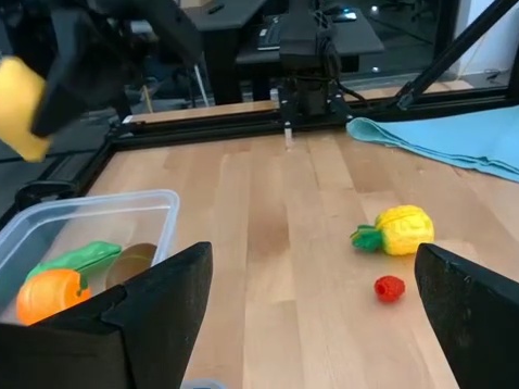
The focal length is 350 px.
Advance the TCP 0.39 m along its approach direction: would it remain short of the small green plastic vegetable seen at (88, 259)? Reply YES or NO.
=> NO
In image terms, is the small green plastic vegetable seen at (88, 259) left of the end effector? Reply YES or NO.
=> YES
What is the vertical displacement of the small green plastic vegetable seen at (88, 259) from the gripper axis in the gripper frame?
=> 0.123 m down
